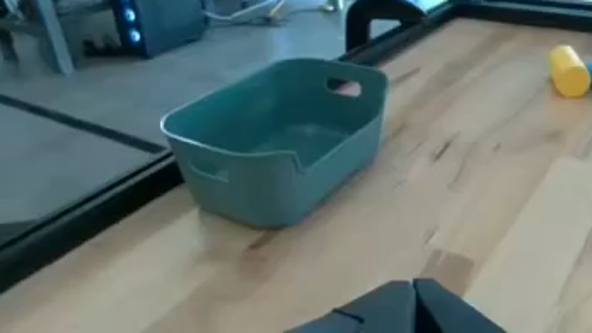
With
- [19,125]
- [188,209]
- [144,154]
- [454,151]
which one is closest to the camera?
[188,209]

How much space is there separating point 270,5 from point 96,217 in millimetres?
3845

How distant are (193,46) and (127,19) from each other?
416 millimetres

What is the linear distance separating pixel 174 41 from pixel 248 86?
10.945ft

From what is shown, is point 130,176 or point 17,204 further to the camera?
point 17,204

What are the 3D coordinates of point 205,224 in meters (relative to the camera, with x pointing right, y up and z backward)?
(-0.058, -0.039, -0.370)

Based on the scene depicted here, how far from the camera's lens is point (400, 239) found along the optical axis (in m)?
0.333

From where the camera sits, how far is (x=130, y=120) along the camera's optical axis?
8.898 ft

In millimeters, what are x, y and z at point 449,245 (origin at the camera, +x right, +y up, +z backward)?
(93, -47, -323)

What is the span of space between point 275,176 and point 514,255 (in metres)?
0.147

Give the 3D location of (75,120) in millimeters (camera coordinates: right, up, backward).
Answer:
(-1031, 211, -2763)

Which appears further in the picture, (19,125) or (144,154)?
(19,125)

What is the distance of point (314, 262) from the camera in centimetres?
32.3

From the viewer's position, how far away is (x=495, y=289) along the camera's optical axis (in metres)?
0.285

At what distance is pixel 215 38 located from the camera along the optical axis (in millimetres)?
3774

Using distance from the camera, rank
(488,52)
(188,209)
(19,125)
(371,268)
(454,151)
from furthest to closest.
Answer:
(19,125), (488,52), (454,151), (188,209), (371,268)

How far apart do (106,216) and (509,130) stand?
0.315 metres

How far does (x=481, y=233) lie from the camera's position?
32.9cm

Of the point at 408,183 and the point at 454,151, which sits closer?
the point at 408,183

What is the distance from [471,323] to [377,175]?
325 mm

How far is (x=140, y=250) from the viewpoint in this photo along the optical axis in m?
0.353

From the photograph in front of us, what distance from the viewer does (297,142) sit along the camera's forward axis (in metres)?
0.452

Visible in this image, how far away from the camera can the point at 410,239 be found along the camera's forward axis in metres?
0.332
